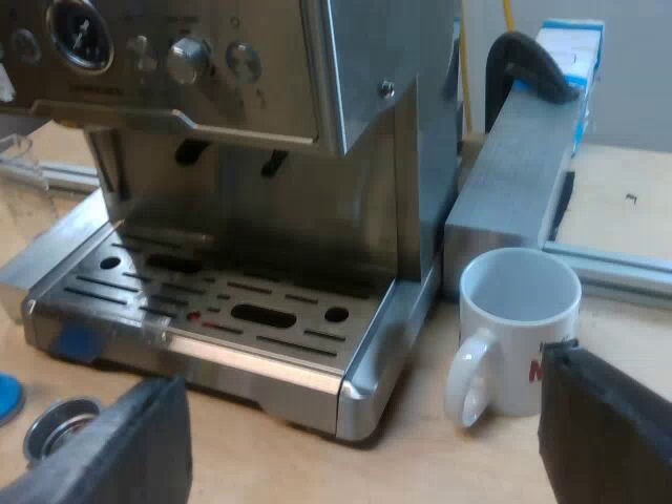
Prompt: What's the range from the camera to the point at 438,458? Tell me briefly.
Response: Depth: 45.5 cm.

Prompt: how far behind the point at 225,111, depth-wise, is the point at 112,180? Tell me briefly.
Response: About 24.3 cm.

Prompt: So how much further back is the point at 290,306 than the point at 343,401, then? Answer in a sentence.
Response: The point at 290,306 is farther by 6.8 cm.

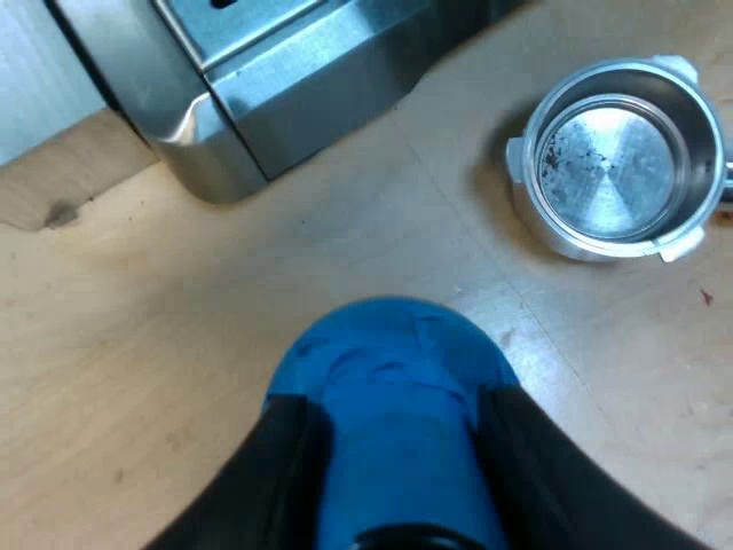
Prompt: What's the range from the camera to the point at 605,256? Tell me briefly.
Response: Depth: 20.6 cm.

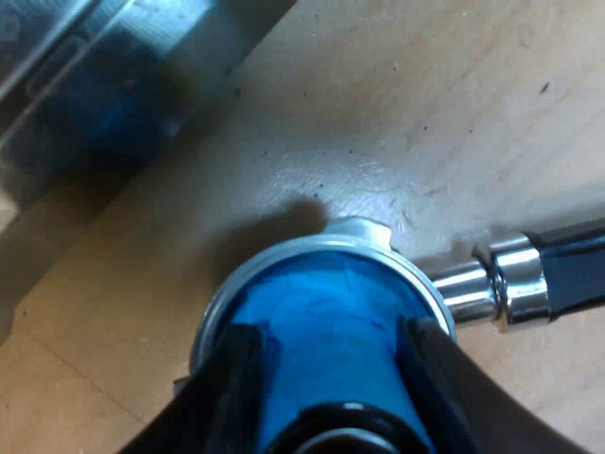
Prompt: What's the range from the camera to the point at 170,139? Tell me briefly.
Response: Depth: 14.5 cm.

